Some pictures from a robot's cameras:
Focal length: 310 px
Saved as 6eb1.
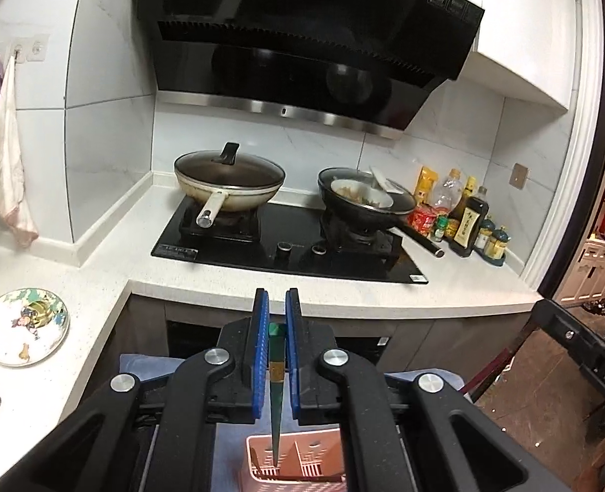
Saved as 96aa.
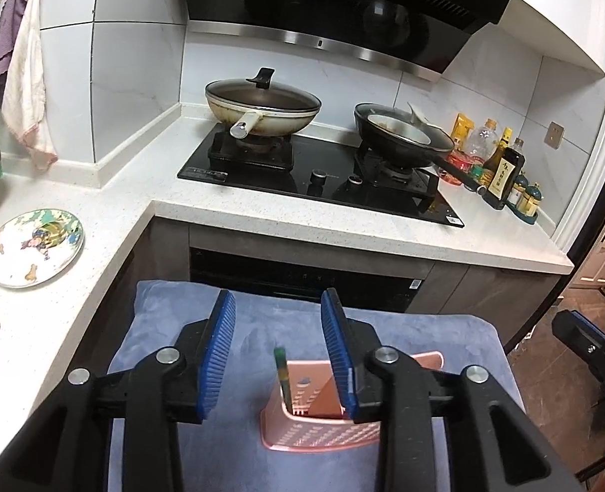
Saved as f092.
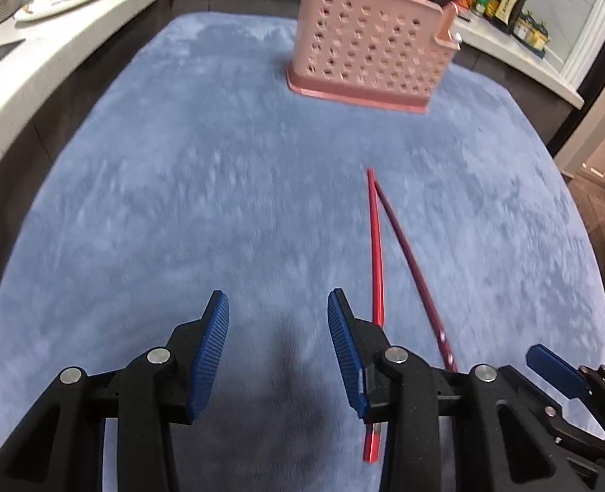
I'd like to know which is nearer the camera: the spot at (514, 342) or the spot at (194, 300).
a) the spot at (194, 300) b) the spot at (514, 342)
a)
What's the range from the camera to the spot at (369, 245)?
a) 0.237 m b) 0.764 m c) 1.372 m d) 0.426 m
a)
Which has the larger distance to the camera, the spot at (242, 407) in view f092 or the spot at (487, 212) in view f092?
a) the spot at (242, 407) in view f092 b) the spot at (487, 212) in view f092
b)
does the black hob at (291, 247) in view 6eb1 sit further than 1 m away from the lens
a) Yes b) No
b)
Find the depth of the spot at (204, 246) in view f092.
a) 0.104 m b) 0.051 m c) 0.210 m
c)
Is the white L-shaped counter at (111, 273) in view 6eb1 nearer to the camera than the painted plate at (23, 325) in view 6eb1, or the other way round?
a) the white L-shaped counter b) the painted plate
b)
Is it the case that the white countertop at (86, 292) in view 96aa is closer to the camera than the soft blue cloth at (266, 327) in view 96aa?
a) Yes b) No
a)
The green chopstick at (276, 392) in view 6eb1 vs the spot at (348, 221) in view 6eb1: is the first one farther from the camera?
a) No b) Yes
a)
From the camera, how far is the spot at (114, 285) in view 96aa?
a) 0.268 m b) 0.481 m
b)
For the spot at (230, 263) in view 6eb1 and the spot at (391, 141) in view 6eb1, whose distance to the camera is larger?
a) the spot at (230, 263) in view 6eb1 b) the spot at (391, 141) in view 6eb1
b)
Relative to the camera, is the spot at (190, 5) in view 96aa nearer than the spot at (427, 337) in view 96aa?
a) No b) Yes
a)
